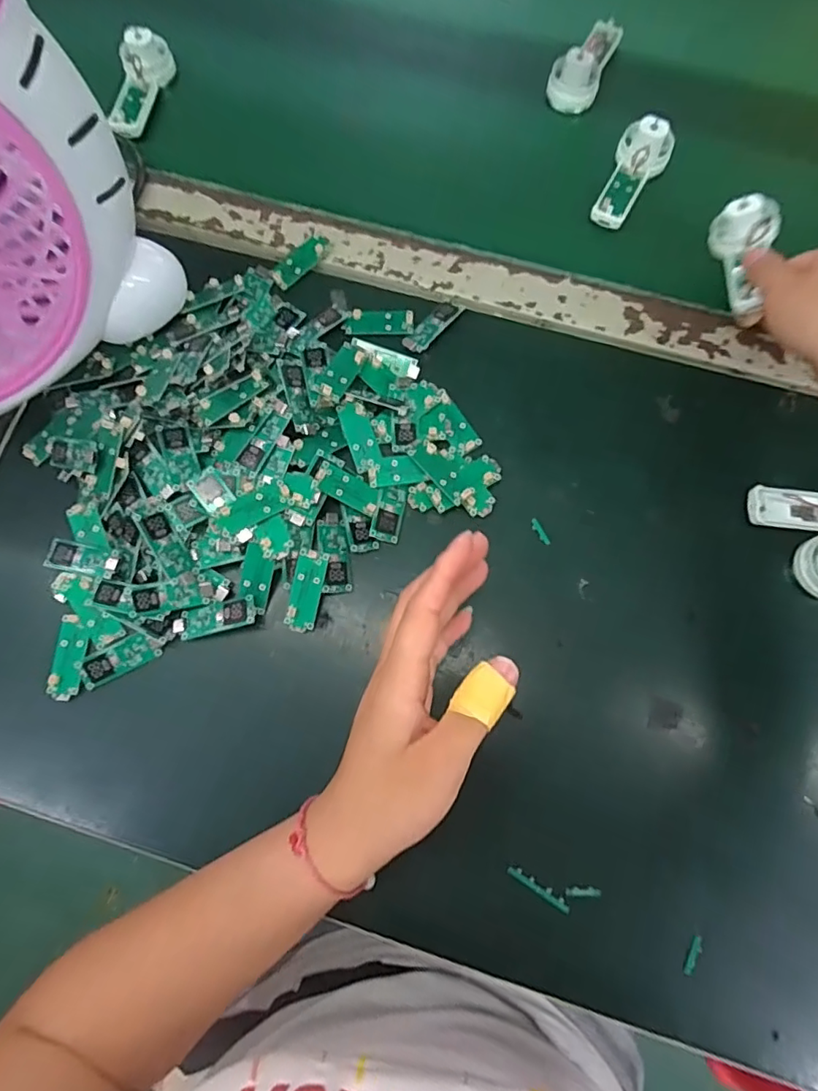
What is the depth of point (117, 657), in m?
0.336
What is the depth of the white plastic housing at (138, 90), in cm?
43.6
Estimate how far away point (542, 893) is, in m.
0.307
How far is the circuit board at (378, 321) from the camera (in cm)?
39.6
